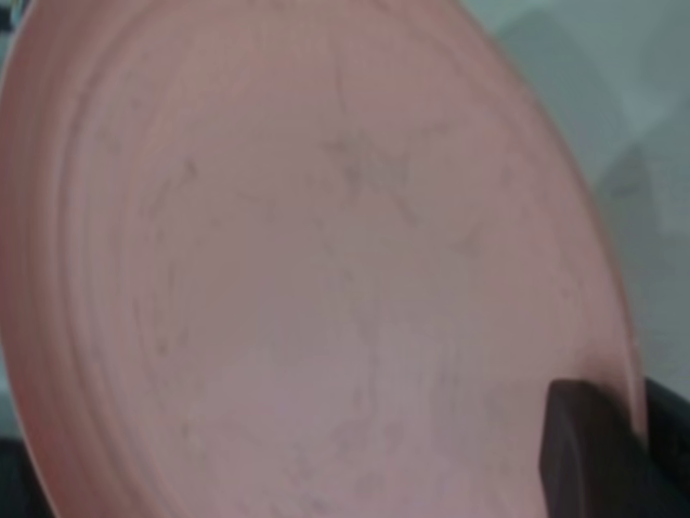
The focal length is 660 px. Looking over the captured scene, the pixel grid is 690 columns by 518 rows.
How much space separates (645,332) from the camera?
18.1 cm

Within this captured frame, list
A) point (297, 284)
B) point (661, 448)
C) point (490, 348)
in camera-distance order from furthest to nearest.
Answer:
point (297, 284) → point (490, 348) → point (661, 448)

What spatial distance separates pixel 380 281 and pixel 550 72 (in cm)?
9.9

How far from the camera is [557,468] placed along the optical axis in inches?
4.33

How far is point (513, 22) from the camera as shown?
219mm

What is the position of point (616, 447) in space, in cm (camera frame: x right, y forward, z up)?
(3.9, 9.6, -2.7)

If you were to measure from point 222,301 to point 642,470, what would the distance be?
0.125m

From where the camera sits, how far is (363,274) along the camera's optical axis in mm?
156

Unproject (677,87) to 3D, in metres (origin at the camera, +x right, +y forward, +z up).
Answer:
(0.086, 0.174, 0.045)

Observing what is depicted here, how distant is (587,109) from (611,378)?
0.338 feet

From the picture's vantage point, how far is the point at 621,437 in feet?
0.327

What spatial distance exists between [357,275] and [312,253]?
15mm

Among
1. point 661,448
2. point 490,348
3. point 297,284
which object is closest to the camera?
point 661,448

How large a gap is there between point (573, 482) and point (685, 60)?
0.422 ft

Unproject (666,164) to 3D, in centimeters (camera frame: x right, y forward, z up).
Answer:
(8.5, 17.6, 2.5)

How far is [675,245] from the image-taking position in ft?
0.572

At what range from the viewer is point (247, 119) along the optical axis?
6.68 inches

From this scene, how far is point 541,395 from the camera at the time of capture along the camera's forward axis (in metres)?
0.131

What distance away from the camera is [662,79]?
0.177 m

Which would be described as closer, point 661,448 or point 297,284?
point 661,448

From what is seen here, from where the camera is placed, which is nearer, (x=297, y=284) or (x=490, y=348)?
(x=490, y=348)

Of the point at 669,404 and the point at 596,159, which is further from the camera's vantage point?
the point at 596,159

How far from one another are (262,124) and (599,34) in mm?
102
